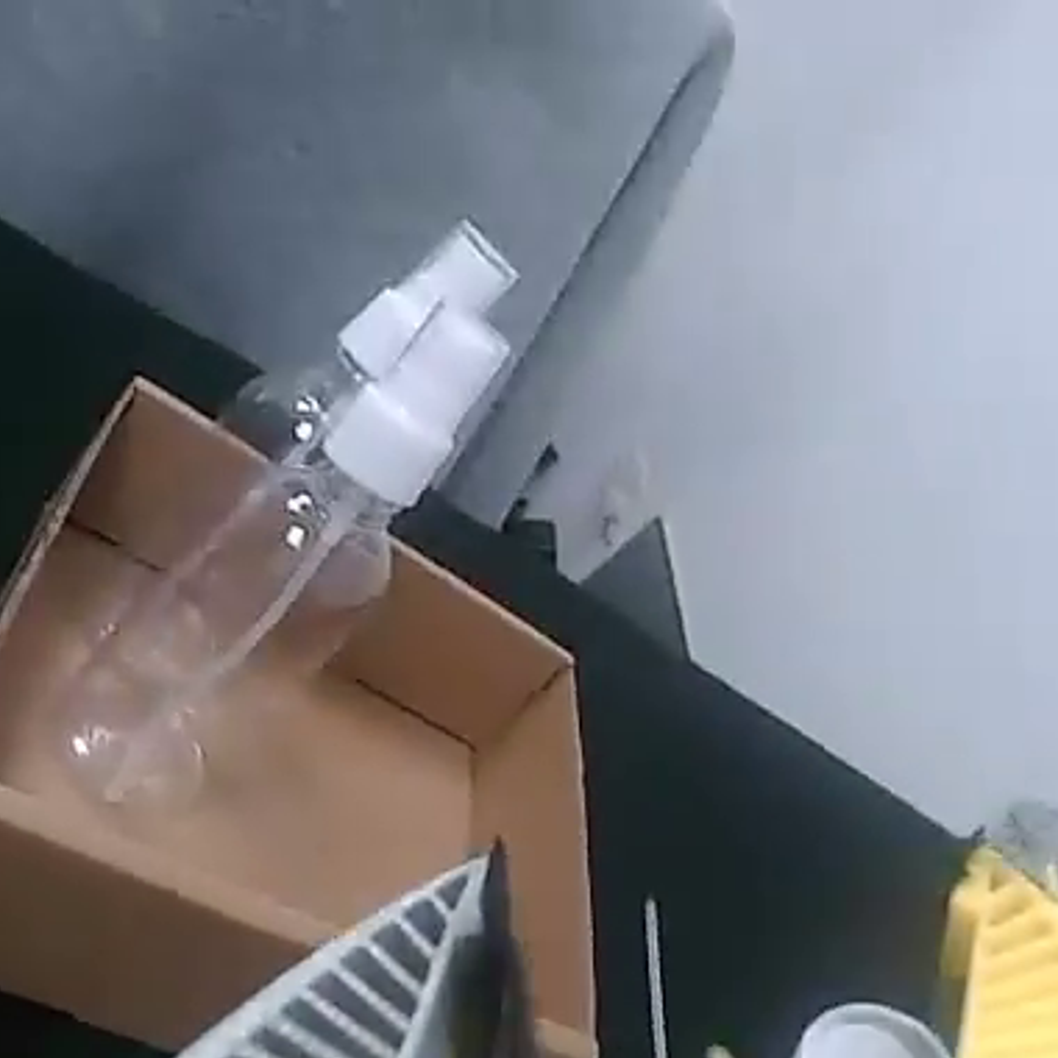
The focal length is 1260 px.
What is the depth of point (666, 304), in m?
1.54
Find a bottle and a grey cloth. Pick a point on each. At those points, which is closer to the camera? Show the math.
Bottle: at (274, 586), depth ≈ 28.8 cm
Grey cloth: at (251, 160), depth ≈ 53.0 cm
Comparison: 28.8 < 53.0
Closer to the camera: bottle
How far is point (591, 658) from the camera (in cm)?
52.8
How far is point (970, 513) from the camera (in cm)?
105.7
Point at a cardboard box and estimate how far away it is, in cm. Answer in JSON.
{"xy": [430, 750], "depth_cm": 41.9}
